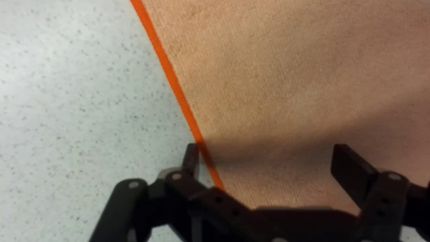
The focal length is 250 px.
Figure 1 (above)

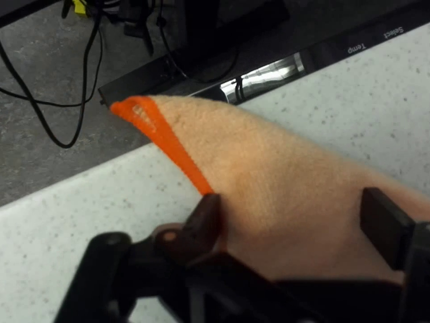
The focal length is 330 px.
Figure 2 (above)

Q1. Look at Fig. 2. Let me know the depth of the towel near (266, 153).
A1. 5.9 inches

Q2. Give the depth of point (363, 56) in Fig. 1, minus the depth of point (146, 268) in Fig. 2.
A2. 1.9 inches

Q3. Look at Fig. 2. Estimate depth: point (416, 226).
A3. 4.6 inches

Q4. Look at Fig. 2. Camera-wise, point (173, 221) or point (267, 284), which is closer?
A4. point (267, 284)

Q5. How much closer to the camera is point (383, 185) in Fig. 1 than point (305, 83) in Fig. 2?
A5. 2.4 inches

